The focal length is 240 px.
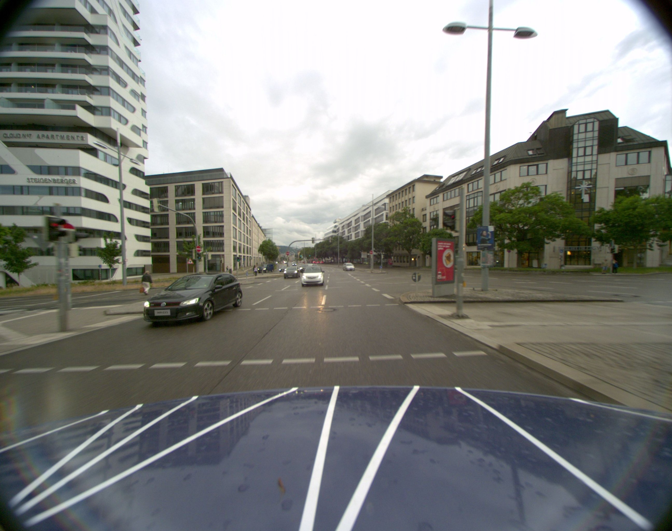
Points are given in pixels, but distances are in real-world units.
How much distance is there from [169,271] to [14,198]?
92.4 feet

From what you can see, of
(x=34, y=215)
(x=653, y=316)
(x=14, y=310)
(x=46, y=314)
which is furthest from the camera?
(x=34, y=215)

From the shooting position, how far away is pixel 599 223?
119 feet

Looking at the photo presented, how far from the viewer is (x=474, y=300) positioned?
31.0 ft

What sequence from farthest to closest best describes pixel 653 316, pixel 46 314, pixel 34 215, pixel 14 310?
pixel 34 215 → pixel 14 310 → pixel 46 314 → pixel 653 316

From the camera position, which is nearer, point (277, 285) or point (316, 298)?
point (316, 298)

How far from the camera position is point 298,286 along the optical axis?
18.7m

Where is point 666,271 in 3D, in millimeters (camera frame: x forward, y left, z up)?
(26691, -37202, -380)

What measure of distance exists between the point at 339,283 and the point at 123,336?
1428 centimetres

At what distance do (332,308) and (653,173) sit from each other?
5407cm

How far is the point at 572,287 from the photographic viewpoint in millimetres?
14541

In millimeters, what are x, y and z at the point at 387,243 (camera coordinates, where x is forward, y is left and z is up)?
(66212, -14209, 6913)

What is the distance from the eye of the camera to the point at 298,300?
1181 cm

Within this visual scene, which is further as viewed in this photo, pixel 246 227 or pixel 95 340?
pixel 246 227

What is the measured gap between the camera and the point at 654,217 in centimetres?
2741

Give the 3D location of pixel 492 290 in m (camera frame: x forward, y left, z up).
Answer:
(12.08, -7.95, -1.12)

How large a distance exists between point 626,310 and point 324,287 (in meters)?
14.3

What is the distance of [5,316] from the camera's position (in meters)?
10.3

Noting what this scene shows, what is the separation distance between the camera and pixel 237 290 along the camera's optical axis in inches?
376

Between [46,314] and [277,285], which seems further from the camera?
[277,285]

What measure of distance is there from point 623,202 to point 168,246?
8505 centimetres

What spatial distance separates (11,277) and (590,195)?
318 feet

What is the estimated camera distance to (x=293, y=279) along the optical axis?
28080 millimetres
